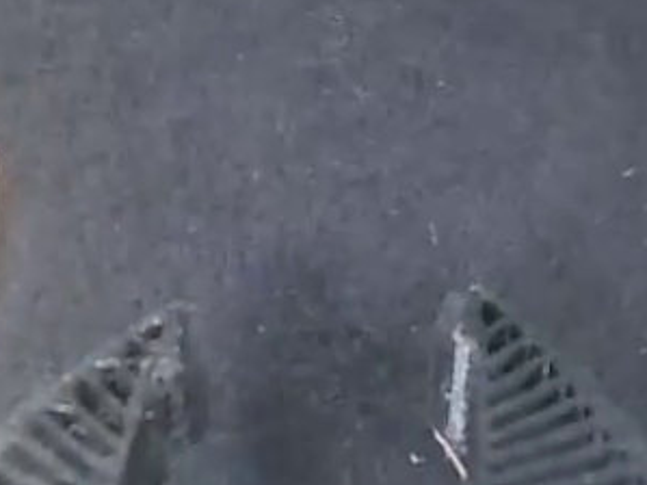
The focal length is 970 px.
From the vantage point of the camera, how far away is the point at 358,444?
14.3cm

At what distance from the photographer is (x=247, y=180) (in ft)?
0.467

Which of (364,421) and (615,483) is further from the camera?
(364,421)

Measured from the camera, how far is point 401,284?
14.4 centimetres

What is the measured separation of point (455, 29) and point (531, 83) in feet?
0.046

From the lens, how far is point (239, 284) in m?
0.142

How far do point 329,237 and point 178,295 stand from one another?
24 mm

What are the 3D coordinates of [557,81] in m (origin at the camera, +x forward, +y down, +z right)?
(0.148, -0.025, 0.036)

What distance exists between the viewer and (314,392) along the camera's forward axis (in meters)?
0.142

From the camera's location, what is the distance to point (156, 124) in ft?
0.463

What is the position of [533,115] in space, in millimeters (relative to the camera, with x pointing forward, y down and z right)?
(147, -19, 32)

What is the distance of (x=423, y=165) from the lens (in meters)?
0.145

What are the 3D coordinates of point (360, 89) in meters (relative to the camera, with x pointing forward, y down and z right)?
(0.145, -0.023, 0.005)

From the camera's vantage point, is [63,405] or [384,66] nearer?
[63,405]

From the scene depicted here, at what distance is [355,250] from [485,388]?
0.040 meters

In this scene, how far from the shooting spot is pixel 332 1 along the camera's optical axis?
14.5 cm

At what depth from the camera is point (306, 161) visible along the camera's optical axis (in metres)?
0.143

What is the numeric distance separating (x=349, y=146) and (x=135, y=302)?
0.127 feet

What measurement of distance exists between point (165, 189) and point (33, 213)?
0.019 m

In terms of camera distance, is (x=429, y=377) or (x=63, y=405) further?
(x=429, y=377)

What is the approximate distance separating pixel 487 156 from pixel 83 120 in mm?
60
